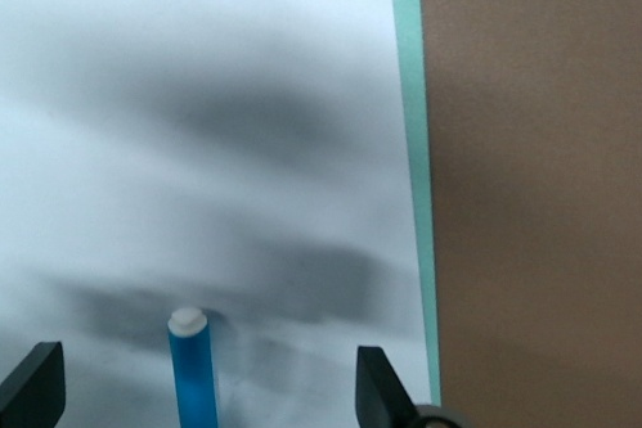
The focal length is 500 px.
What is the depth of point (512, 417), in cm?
20.7
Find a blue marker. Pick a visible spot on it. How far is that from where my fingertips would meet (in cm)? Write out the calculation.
Where the fingertips would meet: at (214, 358), depth: about 16.4 cm
Blue marker: at (194, 406), depth: about 19.4 cm
Ahead = object depth - fingertip depth = 19.4 - 16.4 = 3.0 cm
Right of the fingertips: about -1.0 cm
Down from the fingertips: about 3.0 cm
Distance = sqrt(ahead^2 + right^2 + down^2) = sqrt(3.0^2 + (-1.0)^2 + 3.0^2) = 4.4 cm
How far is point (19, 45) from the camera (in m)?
0.17
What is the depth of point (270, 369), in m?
0.20
